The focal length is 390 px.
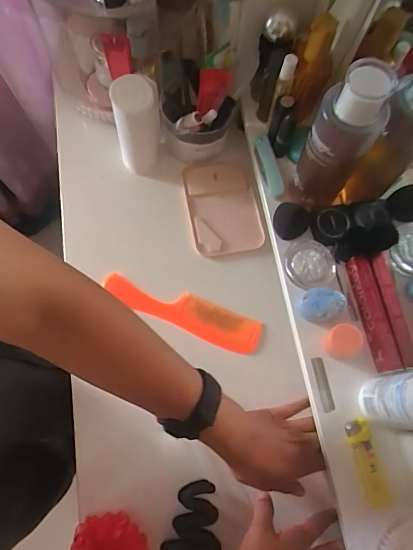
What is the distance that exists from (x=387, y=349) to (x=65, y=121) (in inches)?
21.78

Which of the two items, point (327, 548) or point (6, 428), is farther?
point (6, 428)

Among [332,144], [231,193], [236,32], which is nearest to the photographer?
[332,144]

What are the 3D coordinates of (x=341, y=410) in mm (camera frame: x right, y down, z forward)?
(145, 145, 422)

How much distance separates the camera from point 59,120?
23.91 inches

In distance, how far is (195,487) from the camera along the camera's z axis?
1.430 ft

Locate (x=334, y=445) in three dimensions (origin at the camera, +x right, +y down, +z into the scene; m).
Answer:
(0.135, 0.180, 0.414)

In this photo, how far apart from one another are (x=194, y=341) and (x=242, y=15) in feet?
1.341

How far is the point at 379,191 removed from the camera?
48.6cm

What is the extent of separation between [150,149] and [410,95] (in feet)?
1.074

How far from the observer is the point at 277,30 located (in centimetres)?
44.9

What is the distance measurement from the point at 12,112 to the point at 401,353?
0.936 m

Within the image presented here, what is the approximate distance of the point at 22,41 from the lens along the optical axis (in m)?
0.731

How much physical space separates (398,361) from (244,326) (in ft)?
0.604

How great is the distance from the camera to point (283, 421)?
43.8 centimetres

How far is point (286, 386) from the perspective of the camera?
49.4 cm

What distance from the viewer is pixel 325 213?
1.600 feet

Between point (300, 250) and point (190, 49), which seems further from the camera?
point (190, 49)

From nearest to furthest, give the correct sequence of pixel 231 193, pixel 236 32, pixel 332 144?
pixel 332 144 < pixel 236 32 < pixel 231 193

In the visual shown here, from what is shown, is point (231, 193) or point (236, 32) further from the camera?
point (231, 193)

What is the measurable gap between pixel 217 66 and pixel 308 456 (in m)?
0.473

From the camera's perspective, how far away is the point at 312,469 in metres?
0.422

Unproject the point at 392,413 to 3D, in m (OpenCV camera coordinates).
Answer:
(0.167, 0.125, 0.352)
